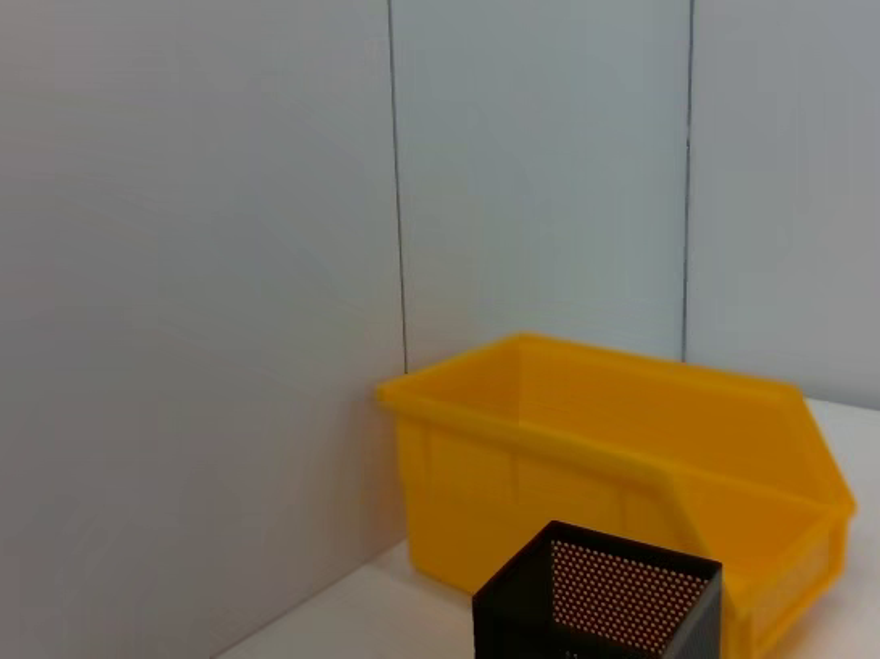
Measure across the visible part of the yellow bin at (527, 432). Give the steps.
Physical size ≈ 23.6 cm
Opposite edges: (399, 451), (845, 539)
Apparent size = √((845 - 399)² + (539 - 451)²) = 455 px
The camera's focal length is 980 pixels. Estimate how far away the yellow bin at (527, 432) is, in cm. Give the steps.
Distance = focal length · physical size / apparent size = 980 · 23.6 / 455 = 50.8 cm
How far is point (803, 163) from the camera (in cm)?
81.8
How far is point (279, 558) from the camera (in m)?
0.548
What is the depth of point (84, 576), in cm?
45.5
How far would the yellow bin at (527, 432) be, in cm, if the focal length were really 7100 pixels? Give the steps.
Distance = focal length · physical size / apparent size = 7100 · 23.6 / 455 = 368.3 cm
